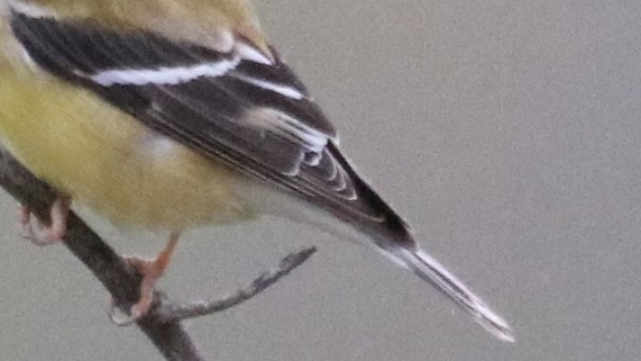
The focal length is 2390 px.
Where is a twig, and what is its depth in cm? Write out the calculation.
Pixel: (237, 295)
Edge pixels: (156, 321), (317, 250)
Apparent span = √((317 − 156)² + (321 − 250)²) = 176 px
Physical span ≈ 2.5 cm
Depth = focal length × physical span / apparent span = 2390 × 2.5 / 176 = 33.9 cm
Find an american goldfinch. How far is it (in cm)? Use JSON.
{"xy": [131, 54], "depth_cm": 40.3}
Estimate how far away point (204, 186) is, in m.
0.40
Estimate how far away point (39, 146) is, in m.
0.39
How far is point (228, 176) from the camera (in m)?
0.40
